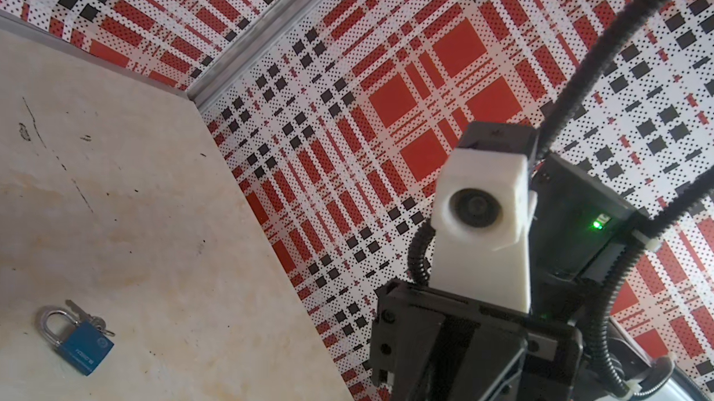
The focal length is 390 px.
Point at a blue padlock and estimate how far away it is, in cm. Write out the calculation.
Position in the image: (85, 345)
Opposite edges: (46, 307), (104, 356)
Apparent span = √((104 - 46)² + (356 - 307)²) = 76 px
Actual span ≈ 6.5 cm
Depth = focal length · actual span / apparent span = 390 · 6.5 / 76 = 33.4 cm
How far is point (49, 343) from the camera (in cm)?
34.2
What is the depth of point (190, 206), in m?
0.61
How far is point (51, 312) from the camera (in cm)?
35.4
